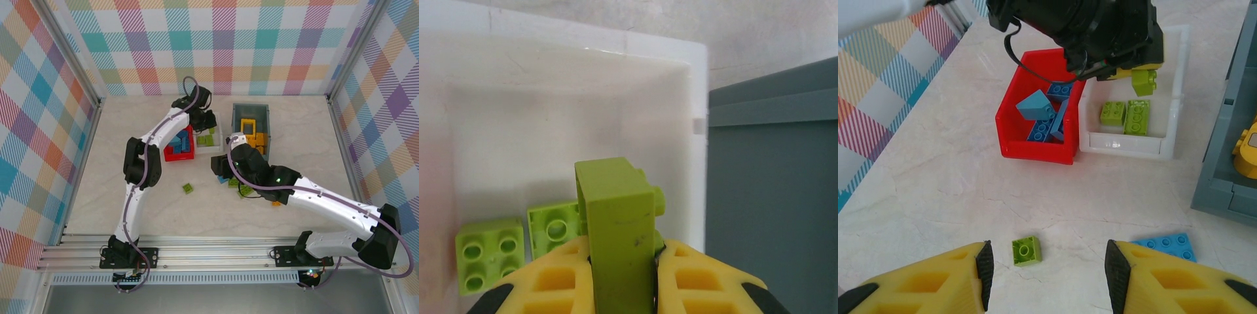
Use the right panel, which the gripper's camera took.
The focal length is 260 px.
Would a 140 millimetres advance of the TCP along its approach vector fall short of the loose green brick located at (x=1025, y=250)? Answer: yes
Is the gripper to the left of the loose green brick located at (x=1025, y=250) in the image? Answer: no
